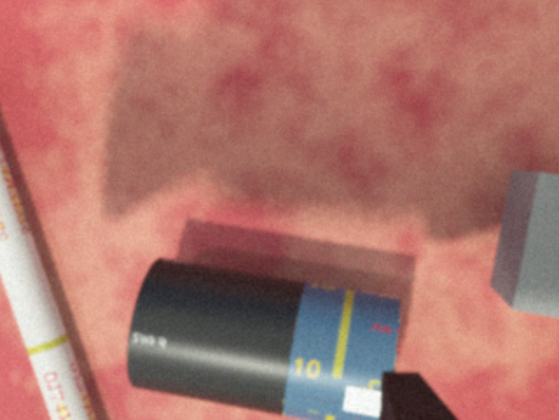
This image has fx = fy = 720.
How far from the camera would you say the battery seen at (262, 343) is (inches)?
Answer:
It's 6.4 in away.
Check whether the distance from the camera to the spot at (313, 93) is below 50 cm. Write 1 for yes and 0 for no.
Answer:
1
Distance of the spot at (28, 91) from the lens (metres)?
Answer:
Depth: 0.198 m.
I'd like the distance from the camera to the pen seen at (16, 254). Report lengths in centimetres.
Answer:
About 19.1 cm.
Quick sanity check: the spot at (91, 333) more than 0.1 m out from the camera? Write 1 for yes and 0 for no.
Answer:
1
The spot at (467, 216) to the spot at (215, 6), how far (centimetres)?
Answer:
Around 8.5 cm.
